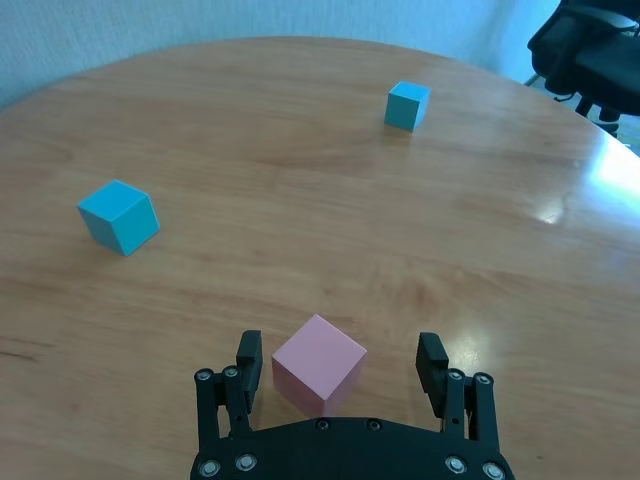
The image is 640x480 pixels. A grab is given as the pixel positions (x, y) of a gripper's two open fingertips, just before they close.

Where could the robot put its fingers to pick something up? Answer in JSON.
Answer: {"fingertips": [[249, 406], [373, 348]]}

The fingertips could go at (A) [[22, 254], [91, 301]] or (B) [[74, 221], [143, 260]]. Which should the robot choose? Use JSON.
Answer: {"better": "B", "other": "misses"}

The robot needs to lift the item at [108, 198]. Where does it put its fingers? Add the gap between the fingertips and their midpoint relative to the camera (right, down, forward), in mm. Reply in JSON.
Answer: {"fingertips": [[71, 253], [173, 205]], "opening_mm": 69, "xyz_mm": [-123, -10, 253]}

